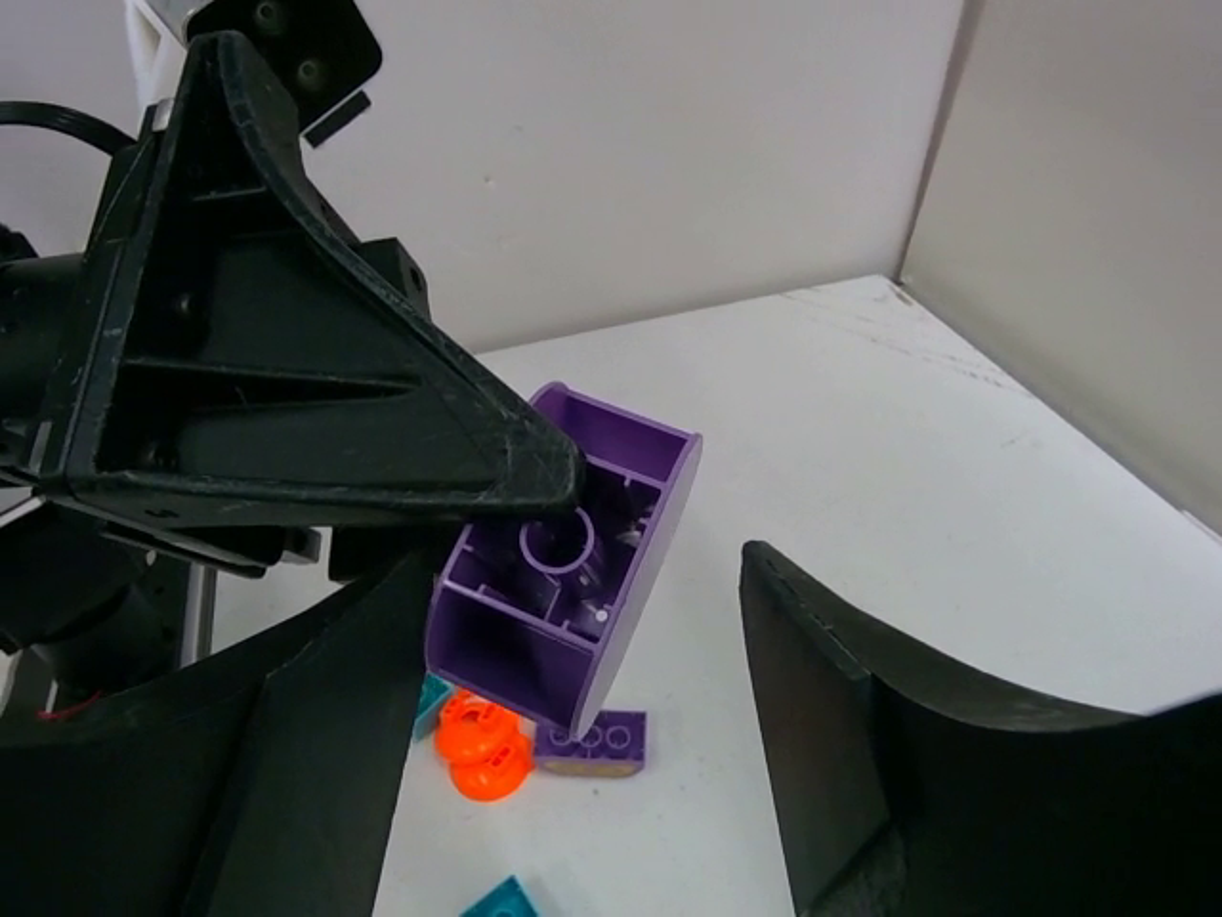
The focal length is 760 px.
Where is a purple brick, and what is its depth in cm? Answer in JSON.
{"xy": [608, 749], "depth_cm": 41.8}
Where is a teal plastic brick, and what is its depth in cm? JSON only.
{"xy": [434, 705], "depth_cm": 44.0}
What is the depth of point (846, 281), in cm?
83.8
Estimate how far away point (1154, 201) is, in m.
0.57
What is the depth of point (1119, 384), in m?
0.63
